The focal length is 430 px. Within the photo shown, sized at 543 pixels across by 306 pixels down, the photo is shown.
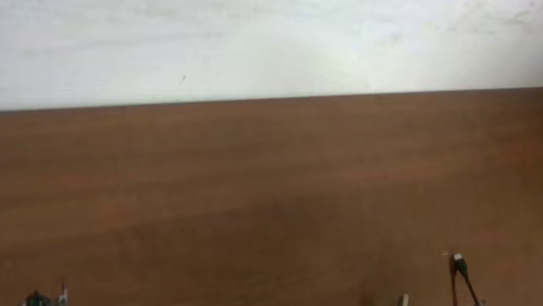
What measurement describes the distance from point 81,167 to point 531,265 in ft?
1.74

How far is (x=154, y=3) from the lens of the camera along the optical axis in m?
0.40

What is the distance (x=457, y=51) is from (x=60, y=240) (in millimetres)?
566

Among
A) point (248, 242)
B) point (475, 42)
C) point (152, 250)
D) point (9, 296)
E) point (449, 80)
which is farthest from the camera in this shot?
point (449, 80)

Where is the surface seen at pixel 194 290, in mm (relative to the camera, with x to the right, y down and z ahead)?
(-68, 122, 369)

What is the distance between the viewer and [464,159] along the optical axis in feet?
1.99

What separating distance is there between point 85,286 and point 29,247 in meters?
0.06

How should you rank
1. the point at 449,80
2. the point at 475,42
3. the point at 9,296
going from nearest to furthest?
the point at 9,296, the point at 475,42, the point at 449,80

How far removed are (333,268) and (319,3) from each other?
27.8cm

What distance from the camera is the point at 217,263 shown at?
0.39 m

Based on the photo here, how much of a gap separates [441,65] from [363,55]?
15.3 centimetres

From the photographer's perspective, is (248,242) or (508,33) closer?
(248,242)

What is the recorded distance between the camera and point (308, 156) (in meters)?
0.52

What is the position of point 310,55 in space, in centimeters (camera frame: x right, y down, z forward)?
(4.7, -11.7, 52.3)

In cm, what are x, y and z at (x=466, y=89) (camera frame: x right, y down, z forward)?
(32.9, -10.6, 72.5)

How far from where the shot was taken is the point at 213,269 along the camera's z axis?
15.23 inches

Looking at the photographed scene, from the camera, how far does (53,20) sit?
37.2cm

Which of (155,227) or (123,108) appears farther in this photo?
(123,108)

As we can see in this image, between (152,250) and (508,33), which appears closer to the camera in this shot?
(152,250)

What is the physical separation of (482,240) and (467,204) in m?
0.05

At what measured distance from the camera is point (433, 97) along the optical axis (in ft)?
2.24

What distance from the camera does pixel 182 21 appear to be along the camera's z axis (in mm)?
421

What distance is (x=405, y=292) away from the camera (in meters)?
0.44
